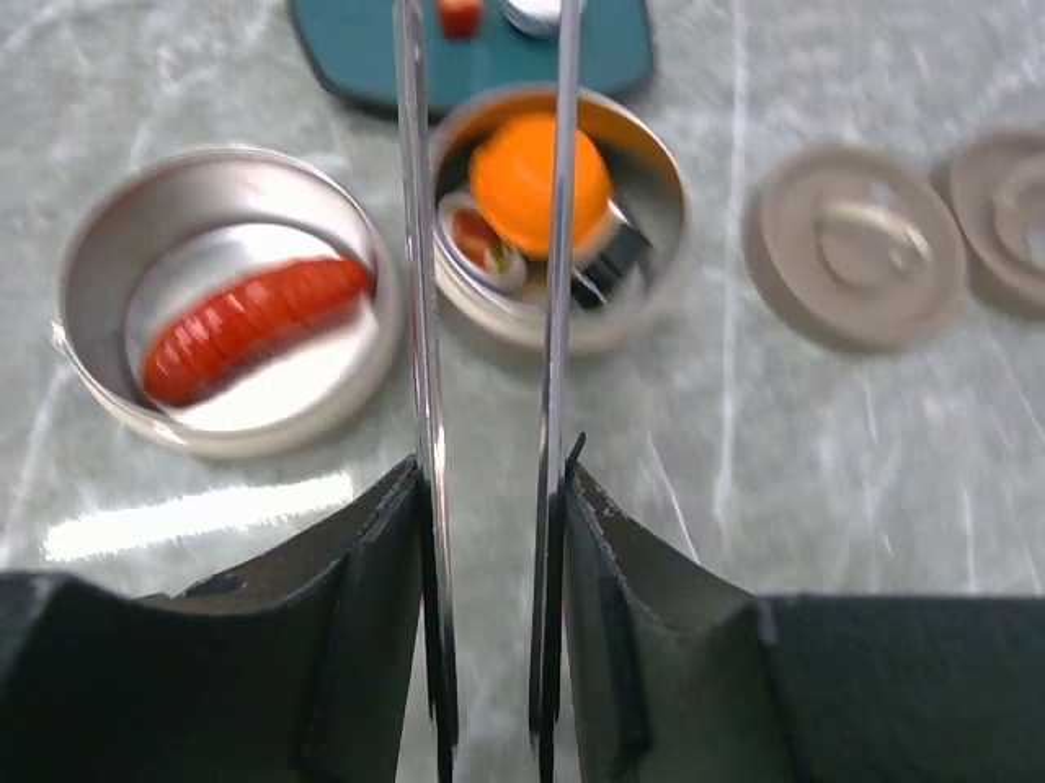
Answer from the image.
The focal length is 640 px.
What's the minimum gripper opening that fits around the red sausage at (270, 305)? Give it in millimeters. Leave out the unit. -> 26
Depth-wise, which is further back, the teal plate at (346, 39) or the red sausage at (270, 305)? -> teal plate
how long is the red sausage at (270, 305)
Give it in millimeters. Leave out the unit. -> 91
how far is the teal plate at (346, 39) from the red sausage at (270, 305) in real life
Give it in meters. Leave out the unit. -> 0.150
